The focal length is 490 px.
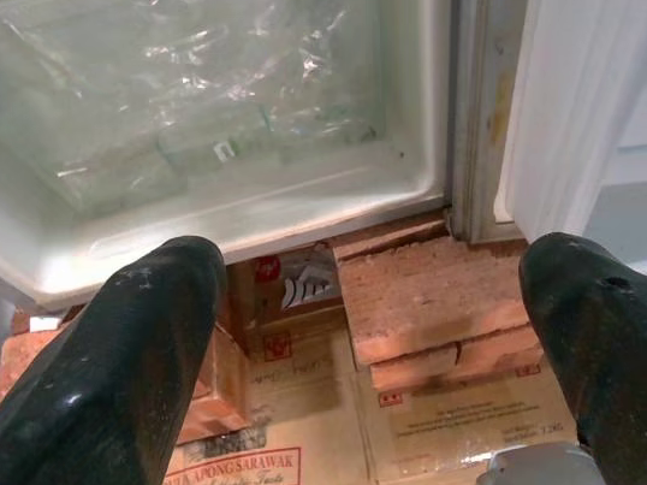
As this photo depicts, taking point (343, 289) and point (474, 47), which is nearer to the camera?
point (474, 47)

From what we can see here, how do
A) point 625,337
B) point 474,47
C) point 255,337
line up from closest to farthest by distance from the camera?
1. point 625,337
2. point 474,47
3. point 255,337

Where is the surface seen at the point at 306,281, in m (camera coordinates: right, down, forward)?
(-0.025, 0.056, 0.714)

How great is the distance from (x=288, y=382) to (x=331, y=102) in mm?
359

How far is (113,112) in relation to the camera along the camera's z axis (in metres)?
0.452

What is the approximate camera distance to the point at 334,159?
19.79 inches

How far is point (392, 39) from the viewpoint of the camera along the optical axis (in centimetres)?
41.5

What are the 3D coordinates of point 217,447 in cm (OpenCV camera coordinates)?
(-13.0, 25.1, 60.9)

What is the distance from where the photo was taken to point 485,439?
55.2cm

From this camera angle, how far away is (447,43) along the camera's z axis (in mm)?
304

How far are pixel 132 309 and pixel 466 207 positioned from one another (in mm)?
375

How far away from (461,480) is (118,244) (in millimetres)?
443

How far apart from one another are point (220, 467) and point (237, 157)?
0.368m

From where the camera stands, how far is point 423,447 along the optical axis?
56.2 cm

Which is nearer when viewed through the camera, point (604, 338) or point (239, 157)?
point (604, 338)

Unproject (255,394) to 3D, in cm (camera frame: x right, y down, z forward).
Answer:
(-8.7, 19.6, 63.8)

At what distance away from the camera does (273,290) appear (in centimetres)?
71.7

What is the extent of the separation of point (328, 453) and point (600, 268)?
0.562 m

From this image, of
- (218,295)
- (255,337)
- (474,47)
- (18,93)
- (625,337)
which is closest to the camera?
(625,337)

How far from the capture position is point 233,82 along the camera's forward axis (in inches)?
17.54

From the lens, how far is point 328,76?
45.6 cm

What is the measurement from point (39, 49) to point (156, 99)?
0.094 meters

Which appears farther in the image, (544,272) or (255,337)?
(255,337)
